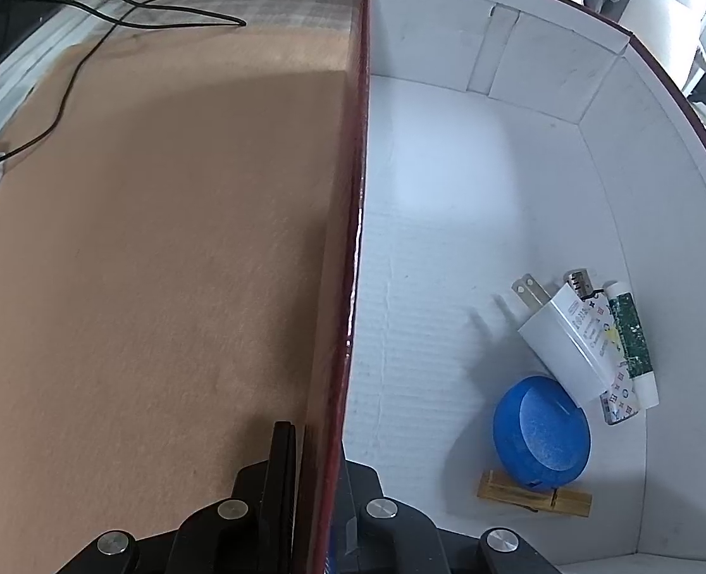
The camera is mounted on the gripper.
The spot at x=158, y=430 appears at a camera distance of 0.14 m.
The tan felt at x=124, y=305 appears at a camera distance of 0.16 m.
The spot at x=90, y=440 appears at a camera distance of 0.13 m.
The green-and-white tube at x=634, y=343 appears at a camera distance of 0.17 m.
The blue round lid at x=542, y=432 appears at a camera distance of 0.14 m.
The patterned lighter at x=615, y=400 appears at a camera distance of 0.16 m.
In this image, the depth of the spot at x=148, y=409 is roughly 0.14 m.
